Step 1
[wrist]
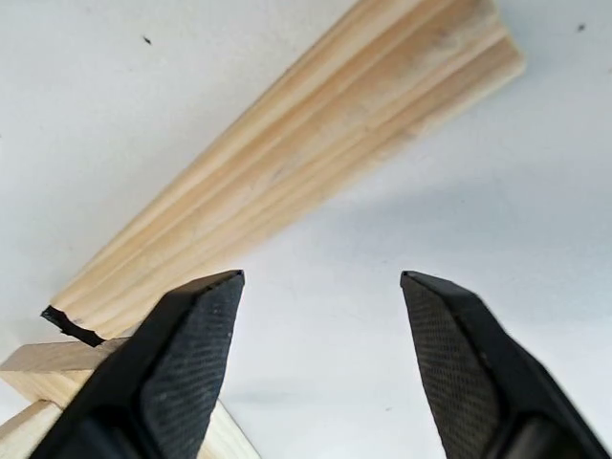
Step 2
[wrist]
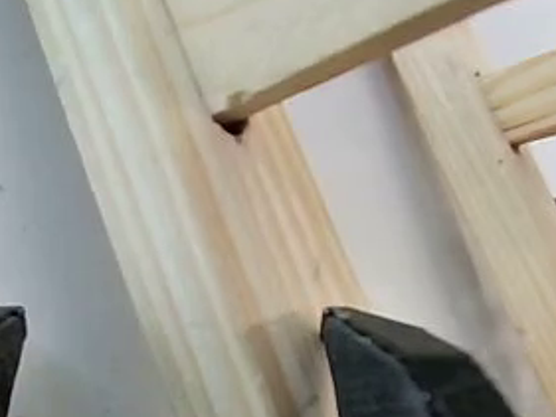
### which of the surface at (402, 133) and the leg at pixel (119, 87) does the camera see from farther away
the surface at (402, 133)

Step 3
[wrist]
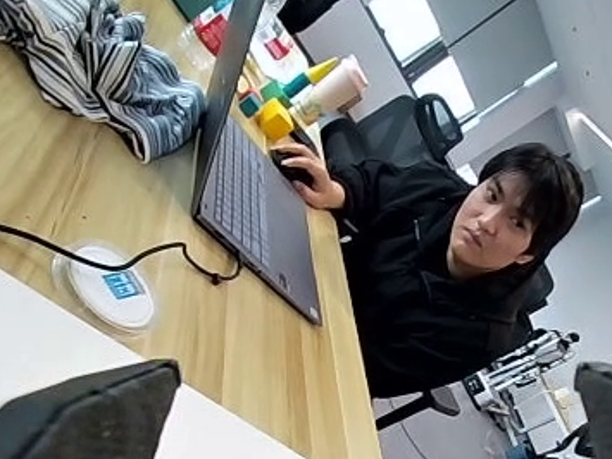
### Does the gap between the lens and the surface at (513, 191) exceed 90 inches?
no

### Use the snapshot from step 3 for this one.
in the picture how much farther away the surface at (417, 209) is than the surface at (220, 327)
22.1 inches

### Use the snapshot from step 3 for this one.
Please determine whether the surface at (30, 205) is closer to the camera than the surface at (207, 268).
yes

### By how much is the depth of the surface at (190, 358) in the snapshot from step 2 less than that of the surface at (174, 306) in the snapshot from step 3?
16.3 inches

